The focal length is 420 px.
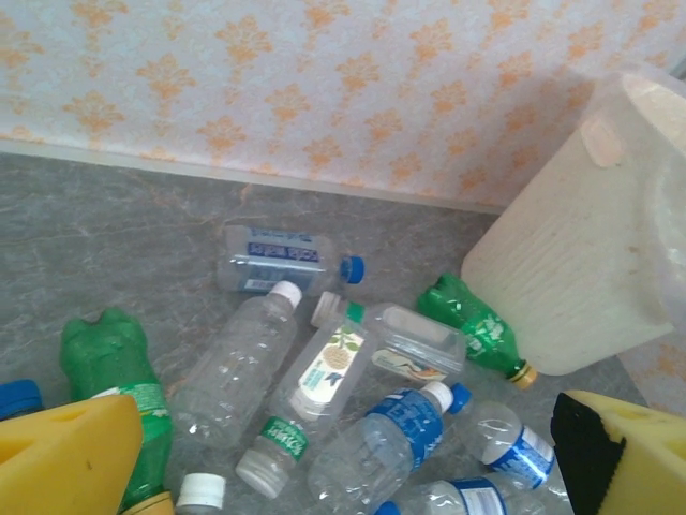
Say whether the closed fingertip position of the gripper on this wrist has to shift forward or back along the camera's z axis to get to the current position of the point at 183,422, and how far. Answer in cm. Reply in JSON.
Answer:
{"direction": "forward", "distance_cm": 23.1}

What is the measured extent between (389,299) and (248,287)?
18.5cm

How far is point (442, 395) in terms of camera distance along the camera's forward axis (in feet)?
1.367

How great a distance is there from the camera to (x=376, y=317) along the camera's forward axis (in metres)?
0.440

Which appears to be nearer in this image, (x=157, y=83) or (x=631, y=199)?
(x=631, y=199)

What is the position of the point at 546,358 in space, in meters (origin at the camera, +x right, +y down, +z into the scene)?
(0.261, 0.126, 0.525)

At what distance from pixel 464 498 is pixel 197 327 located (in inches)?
11.16

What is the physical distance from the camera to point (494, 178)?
747 millimetres

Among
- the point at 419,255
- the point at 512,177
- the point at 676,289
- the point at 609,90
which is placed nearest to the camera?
the point at 676,289

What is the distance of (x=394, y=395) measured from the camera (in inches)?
15.44

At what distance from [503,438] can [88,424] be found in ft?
1.366

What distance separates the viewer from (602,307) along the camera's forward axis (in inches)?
17.30

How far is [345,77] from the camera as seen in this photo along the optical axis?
20.39 inches

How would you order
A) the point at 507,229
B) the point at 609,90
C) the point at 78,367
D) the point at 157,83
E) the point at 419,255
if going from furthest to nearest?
the point at 419,255 → the point at 507,229 → the point at 157,83 → the point at 609,90 → the point at 78,367

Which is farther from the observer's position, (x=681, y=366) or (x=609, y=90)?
(x=681, y=366)

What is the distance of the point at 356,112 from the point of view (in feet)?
1.847

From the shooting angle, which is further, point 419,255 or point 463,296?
point 419,255

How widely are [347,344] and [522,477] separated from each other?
8.17 inches

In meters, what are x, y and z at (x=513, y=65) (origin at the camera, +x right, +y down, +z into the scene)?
(0.237, -0.259, 0.564)

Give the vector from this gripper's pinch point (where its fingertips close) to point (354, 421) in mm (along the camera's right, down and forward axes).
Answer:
(15, 126, 322)

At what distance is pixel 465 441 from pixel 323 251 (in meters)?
0.248

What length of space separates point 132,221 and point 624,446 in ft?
1.548

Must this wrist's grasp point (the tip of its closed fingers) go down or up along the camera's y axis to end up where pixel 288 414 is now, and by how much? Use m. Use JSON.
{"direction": "down", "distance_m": 0.094}

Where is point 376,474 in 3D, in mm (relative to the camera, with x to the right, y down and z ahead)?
(31, 173, 335)

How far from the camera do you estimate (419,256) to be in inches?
23.81

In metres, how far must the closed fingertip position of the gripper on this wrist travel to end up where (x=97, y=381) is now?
0.269

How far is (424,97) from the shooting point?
569 millimetres
